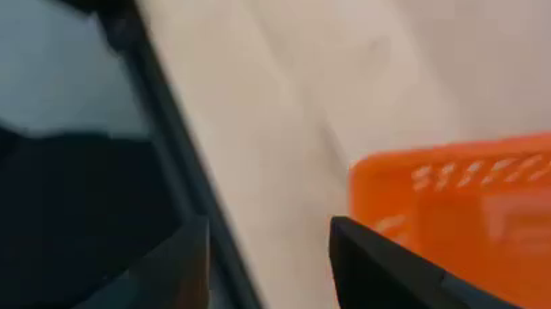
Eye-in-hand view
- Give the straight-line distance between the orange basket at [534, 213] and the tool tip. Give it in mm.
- Roughly 106 millimeters
